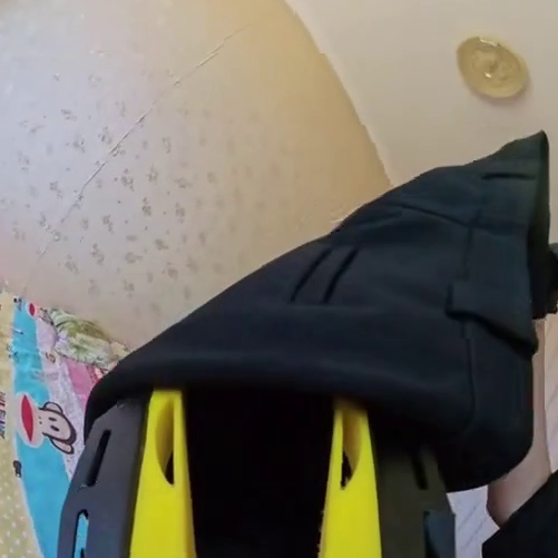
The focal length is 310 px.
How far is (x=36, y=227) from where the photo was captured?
136.4cm

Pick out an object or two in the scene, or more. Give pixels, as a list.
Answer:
- black pants (382,330)

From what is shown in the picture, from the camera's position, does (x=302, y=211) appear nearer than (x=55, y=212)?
No

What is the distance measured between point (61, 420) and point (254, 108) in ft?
6.43

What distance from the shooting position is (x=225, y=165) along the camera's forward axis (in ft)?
6.28

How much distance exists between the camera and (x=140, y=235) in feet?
5.65

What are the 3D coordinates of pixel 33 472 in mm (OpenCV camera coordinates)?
(-533, 364, 452)

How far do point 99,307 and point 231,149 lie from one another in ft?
3.96

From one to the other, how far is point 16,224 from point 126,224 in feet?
1.96

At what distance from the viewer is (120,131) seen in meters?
1.53

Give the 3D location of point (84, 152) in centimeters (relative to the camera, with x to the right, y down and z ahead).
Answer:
(-96.6, -72.9, 144.1)

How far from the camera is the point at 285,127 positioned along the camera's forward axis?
2081mm

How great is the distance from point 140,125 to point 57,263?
33.60 inches

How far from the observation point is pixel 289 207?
2242 millimetres

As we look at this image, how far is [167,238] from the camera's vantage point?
1.82m

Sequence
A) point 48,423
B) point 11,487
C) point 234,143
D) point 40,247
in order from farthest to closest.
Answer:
point 234,143
point 40,247
point 48,423
point 11,487

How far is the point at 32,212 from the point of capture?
1340 millimetres
